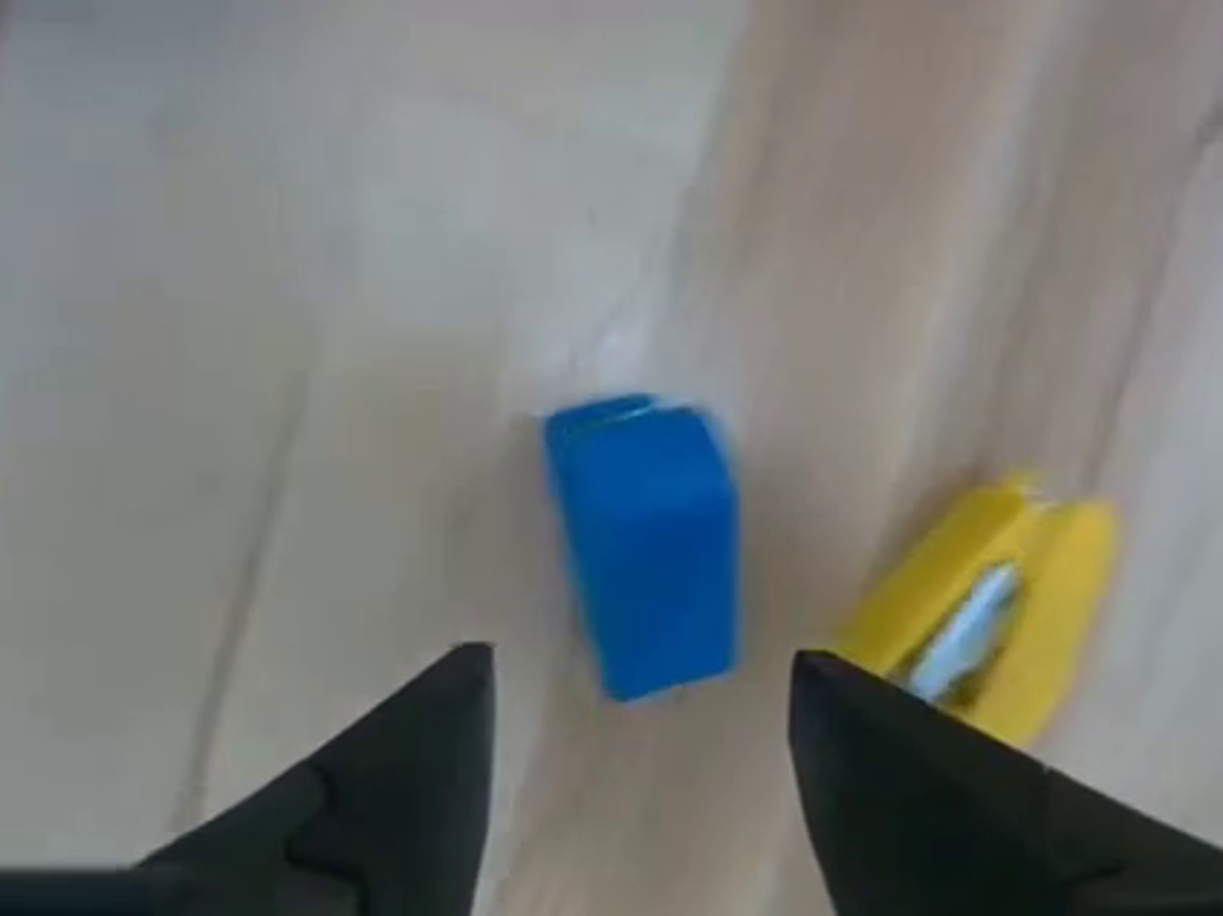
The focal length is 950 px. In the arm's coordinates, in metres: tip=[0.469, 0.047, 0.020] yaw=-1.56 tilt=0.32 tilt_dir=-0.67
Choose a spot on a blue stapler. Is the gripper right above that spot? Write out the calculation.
Blue stapler: pixel (646, 544)
Going straight down, the gripper lands at: (622, 658)
Gap right in the picture ~ 0.002 m
Gap up in the picture ~ 0.014 m
Picture right, in the arm's axes = (cos(yaw), sin(yaw)) = (cos(-1.56), sin(-1.56)) = (0.011, -1.000)
Picture up, in the arm's axes = (-sin(yaw), cos(yaw)) = (1.000, 0.011)
Move = gap right * picture right + gap up * picture up = 0.002 * (0.011, -1.000) + 0.014 * (1.000, 0.011) = (0.014, -0.002) m
New position = tip + move = (0.469, 0.047) + (0.014, -0.002) = (0.483, 0.045) m
Distance to move = sqrt(0.014**2 + (-0.002)**2) = 0.014 m
Lined up (within 0.02 m)? 0.014 < 0.02, so yes
